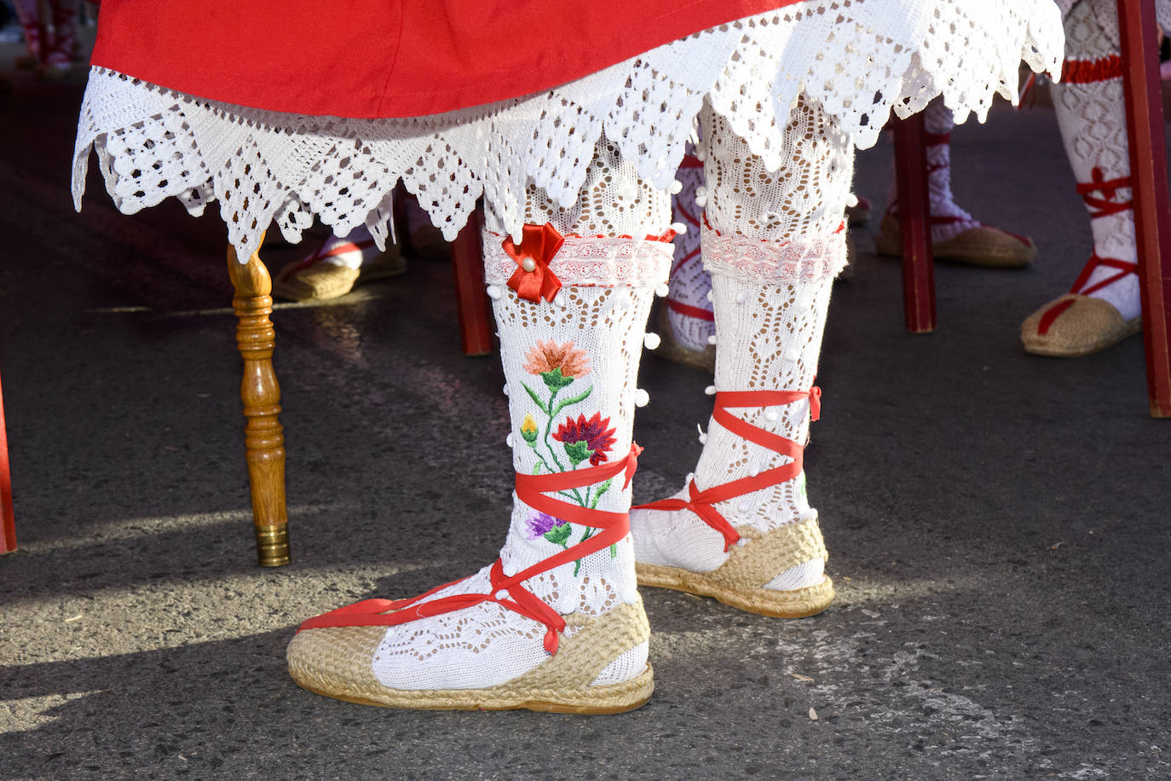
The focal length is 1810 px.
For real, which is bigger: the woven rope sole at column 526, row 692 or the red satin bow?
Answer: the woven rope sole
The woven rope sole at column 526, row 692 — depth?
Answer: about 125 centimetres
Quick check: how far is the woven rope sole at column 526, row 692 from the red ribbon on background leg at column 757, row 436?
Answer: about 26 centimetres
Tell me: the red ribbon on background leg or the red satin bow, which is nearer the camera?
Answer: the red satin bow
